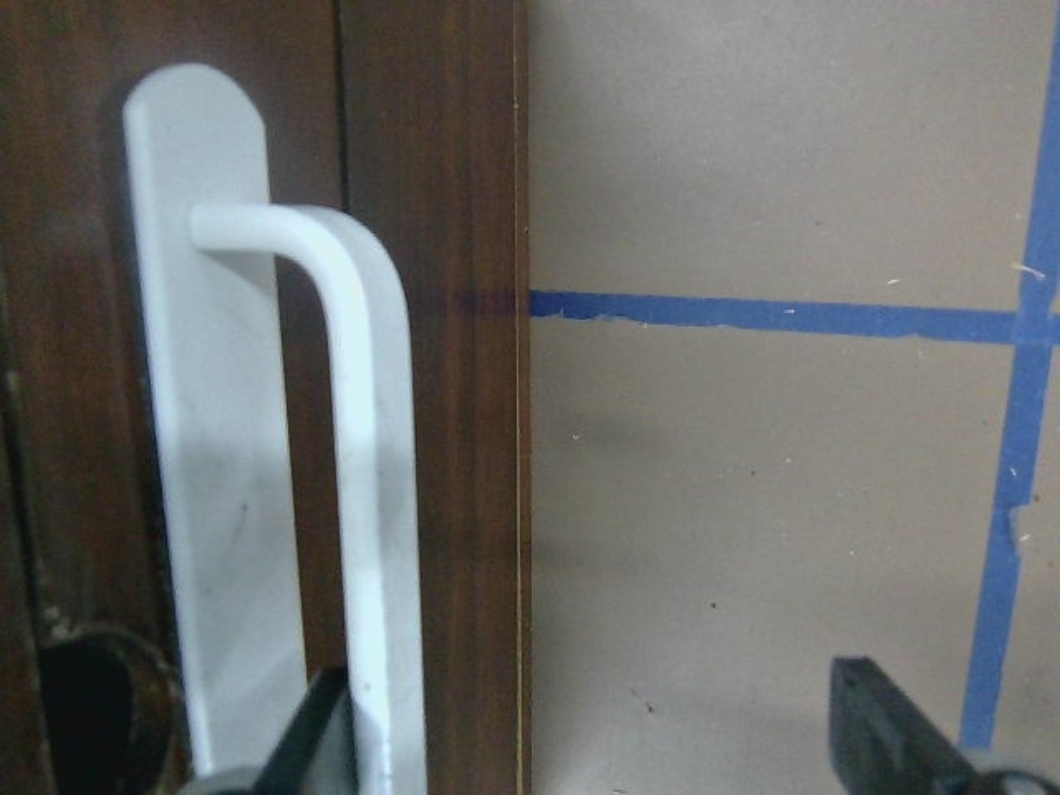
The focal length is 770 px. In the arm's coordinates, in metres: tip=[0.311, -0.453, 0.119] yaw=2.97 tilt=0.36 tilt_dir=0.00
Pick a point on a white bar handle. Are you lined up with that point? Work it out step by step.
White bar handle: pixel (373, 497)
Spot straight below the gripper: (687, 508)
Error right in the image ≈ -0.023 m
Error up in the image ≈ 0.049 m
Image right, in the arm's axes = (cos(yaw), sin(yaw)) = (cos(2.97), sin(2.97)) = (-0.985, 0.171)
Image up, in the arm's axes = (-sin(yaw), cos(yaw)) = (-0.171, -0.985)
Move = error right × image right + error up × image up = -0.023 × (-0.985, 0.171) + 0.049 × (-0.171, -0.985) = (0.014, -0.052) m
Goal = tip + move = (0.311, -0.453) + (0.014, -0.052) = (0.325, -0.505) m
Length of the move = √(0.014² + (-0.052)²) = 0.054 m
Lined up (within 0.02 m)? 0.054 ≥ 0.02, so no
